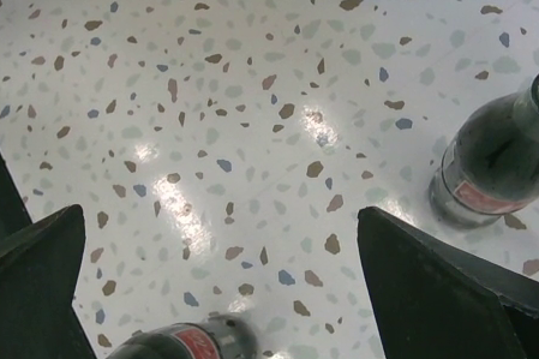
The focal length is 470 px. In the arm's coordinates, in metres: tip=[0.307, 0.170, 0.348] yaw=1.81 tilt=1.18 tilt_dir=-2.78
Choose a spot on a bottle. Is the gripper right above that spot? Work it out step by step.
Bottle: pixel (515, 148)
Spot straight below the gripper: (323, 273)
Error right in the picture ≈ 0.119 m
Error up in the picture ≈ 0.048 m
Picture right, in the arm's axes = (cos(yaw), sin(yaw)) = (cos(1.81), sin(1.81)) = (-0.237, 0.972)
Picture up, in the arm's axes = (-sin(yaw), cos(yaw)) = (-0.972, -0.237)
Move = error right · picture right + error up · picture up = 0.119 · (-0.237, 0.972) + 0.048 · (-0.972, -0.237) = (-0.075, 0.104) m
New position = tip + move = (0.307, 0.170) + (-0.075, 0.104) = (0.232, 0.274) m
Length of the move = √((-0.075)² + 0.104²) = 0.128 m
Lined up (within 0.02 m)? 0.128 ≥ 0.02, so no
